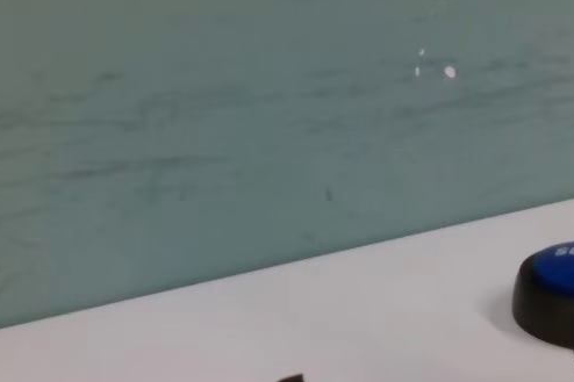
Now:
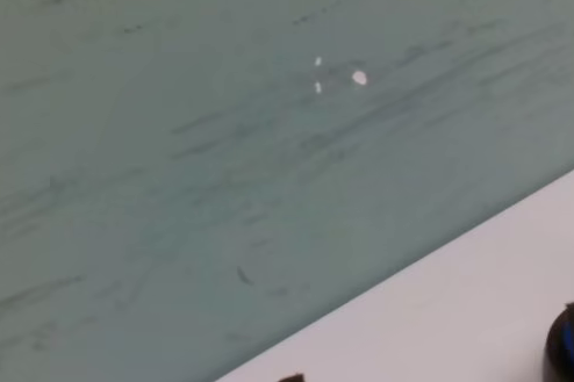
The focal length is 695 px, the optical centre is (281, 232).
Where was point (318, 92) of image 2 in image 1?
[417, 75]
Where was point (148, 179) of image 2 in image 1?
[281, 104]
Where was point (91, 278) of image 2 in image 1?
[226, 161]
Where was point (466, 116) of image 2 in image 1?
[525, 124]
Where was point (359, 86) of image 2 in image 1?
[448, 78]
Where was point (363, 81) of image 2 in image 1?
[451, 75]
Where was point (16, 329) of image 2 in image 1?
[170, 180]
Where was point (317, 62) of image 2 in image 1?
[421, 52]
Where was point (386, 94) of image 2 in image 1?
[466, 90]
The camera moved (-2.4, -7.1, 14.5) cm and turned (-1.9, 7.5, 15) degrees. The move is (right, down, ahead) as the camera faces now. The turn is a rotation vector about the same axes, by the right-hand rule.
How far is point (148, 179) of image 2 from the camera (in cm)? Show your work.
Match in image 1: (281, 104)
Lens distortion: small
Corrected for the turn = (281, 104) rotated by (1.9, -7.5, -15) degrees = (153, 95)
Parallax in y = 95 − 179 = -84 px
Pixels from centre = 95 − 232 = -137 px
Depth = (focal length × move down − pixels from centre × move ahead) / parallax = (695 × (-7.1) − (-137) × 14.5) / (-84) = (-4934.5 − (-1986.5)) / (-84) = -2948 / (-84) = 35.1 cm
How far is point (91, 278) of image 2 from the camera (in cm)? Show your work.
Match in image 1: (226, 161)
Lens distortion: small
Corrected for the turn = (226, 161) rotated by (1.9, -7.5, -15) degrees = (113, 165)
Parallax in y = 165 − 278 = -113 px
Pixels from centre = 165 − 232 = -67 px
Depth = (focal length × move down − pixels from centre × move ahead) / parallax = (695 × (-7.1) − (-67) × 14.5) / (-113) = (-4934.5 − (-971.5)) / (-113) = -3963 / (-113) = 35.1 cm
